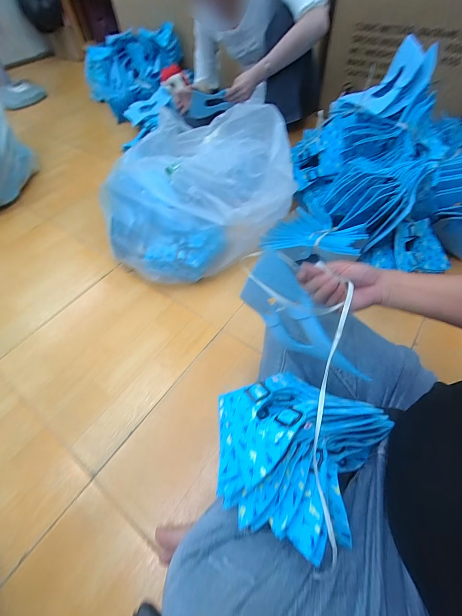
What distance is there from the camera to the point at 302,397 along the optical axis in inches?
16.60

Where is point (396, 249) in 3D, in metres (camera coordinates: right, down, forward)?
(0.388, -0.136, 0.645)

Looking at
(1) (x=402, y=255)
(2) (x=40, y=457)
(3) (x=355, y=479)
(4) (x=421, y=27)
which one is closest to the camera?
(3) (x=355, y=479)

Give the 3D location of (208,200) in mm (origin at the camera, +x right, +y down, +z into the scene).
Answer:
(-58, -273, 704)

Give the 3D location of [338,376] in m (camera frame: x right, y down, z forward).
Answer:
(0.177, 0.112, 0.453)

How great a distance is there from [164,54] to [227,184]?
5.139 feet

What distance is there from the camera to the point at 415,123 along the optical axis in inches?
27.57

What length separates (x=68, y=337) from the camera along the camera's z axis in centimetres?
72.2

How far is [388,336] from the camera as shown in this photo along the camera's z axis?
2.235 ft

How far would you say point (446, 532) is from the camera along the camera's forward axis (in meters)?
0.318

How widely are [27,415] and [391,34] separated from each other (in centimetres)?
166.6

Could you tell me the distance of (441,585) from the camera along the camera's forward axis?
28.7 centimetres

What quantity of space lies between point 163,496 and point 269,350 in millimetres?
332

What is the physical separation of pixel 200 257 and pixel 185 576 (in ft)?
2.045

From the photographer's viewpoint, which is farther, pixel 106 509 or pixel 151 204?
pixel 151 204

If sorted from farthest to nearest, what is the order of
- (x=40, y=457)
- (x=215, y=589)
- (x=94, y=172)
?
(x=94, y=172) > (x=40, y=457) > (x=215, y=589)

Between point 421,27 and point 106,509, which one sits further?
point 421,27

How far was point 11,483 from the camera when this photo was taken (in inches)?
20.91

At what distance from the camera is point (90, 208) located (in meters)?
0.972

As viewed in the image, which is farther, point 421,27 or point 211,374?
point 421,27

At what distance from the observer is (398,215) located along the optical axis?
61.0 centimetres

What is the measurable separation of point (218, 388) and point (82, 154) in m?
1.373

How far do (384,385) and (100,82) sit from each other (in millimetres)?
2118
